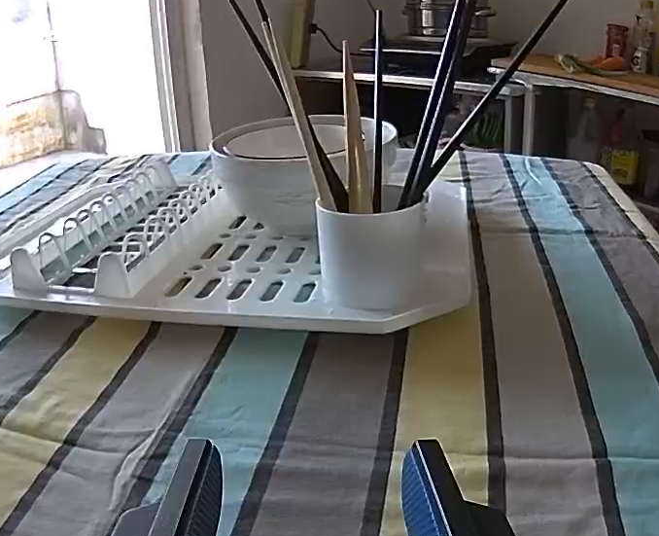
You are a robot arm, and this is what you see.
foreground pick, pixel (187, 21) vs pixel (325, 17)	pixel (187, 21)
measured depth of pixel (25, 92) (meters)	2.55
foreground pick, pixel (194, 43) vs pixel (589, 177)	pixel (589, 177)
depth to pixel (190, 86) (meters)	1.58
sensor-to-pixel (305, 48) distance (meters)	1.70
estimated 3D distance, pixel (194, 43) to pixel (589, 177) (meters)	1.20
